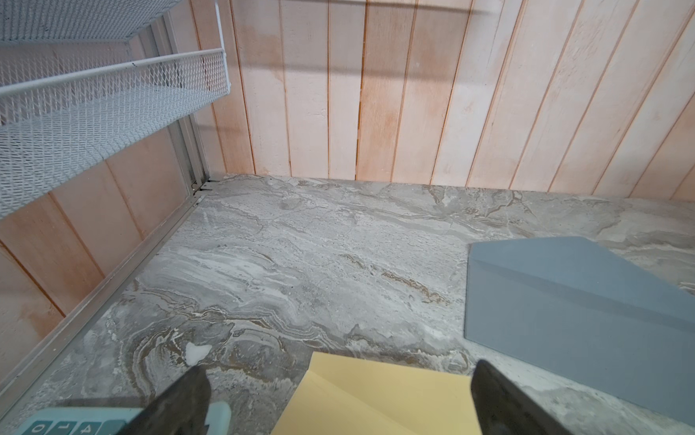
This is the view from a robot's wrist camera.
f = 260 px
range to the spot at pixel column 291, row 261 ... 30 cm
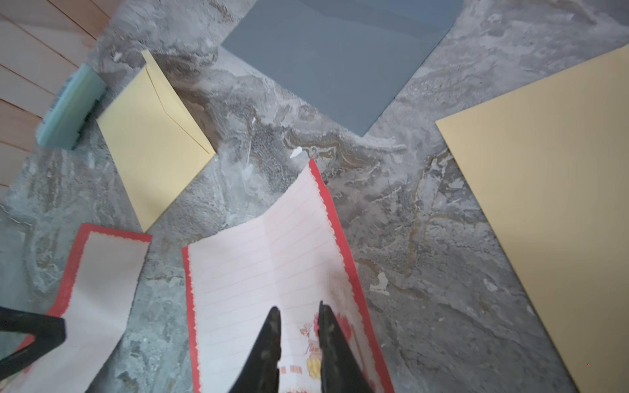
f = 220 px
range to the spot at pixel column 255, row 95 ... 24 cm
